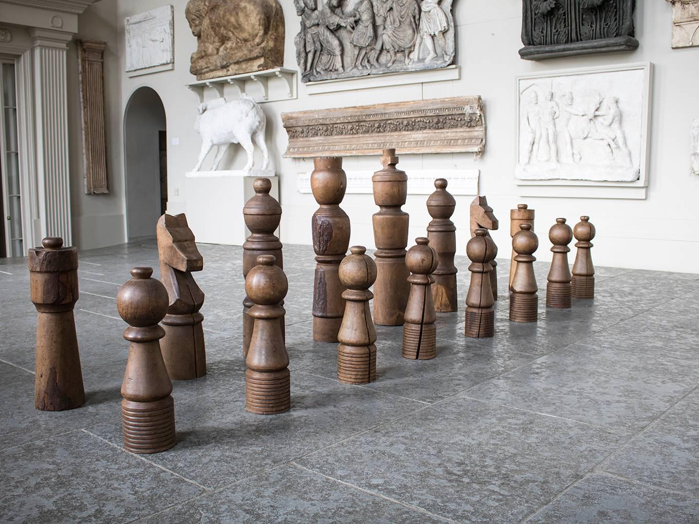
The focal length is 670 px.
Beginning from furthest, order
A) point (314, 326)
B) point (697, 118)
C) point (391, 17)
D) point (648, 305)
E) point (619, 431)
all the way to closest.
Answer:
point (391, 17), point (697, 118), point (648, 305), point (314, 326), point (619, 431)

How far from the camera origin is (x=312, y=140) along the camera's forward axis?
8354 millimetres

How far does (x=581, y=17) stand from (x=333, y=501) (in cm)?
573

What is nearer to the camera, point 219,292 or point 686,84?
point 219,292

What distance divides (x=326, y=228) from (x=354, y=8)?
5.67 meters

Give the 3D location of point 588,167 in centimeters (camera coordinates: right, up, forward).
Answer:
(223, 88, 625)

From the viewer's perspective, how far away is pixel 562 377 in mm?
2359

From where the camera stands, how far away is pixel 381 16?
7.58 meters

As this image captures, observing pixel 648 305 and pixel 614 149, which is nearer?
pixel 648 305

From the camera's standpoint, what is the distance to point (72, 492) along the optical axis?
1.50 metres

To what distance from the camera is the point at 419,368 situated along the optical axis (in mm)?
2498

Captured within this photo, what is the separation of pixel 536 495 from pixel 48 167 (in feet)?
30.9

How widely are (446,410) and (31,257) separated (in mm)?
1324

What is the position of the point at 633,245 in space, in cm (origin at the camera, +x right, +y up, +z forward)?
(259, 15, 611)

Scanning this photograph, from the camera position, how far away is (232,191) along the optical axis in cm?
857

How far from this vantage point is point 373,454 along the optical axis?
169 centimetres

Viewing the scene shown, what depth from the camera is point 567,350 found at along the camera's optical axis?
275 centimetres

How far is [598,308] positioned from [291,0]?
251 inches

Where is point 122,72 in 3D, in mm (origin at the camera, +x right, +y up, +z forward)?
(-3553, 2969, 10631)

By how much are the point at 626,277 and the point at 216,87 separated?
6.36 meters

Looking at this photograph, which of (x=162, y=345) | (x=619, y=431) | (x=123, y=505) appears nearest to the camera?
(x=123, y=505)

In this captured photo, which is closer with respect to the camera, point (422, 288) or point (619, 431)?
point (619, 431)

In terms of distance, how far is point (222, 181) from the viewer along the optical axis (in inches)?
341
